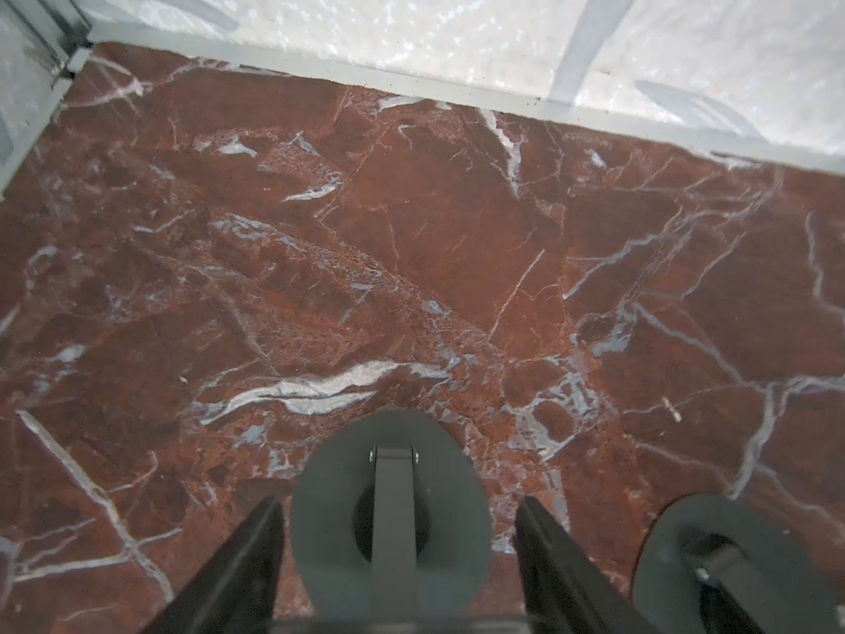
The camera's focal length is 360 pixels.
Question: how far in front of the tool tip is the empty grey stand near x=334, y=510, along the approach
Answer: 39 mm.

Question: How far does the empty grey stand near x=334, y=510 sit to either side of the jaws?
Answer: Left by 29 mm.

